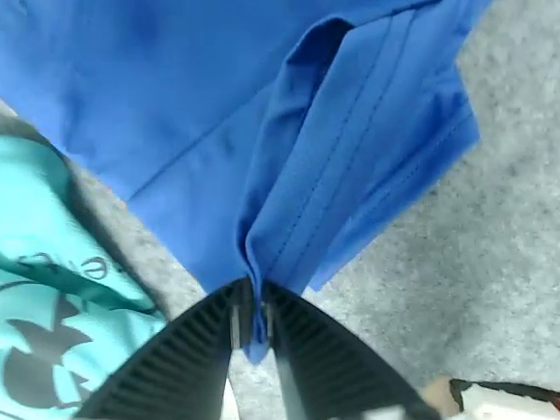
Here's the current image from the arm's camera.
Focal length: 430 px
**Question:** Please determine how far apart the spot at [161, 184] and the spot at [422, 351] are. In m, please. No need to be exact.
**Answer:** 0.16 meters

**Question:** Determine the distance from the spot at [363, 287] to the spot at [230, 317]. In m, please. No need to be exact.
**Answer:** 0.12 meters

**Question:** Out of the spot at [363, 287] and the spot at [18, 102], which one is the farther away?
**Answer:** the spot at [363, 287]

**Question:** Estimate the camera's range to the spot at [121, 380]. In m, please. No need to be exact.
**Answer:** 0.09 meters

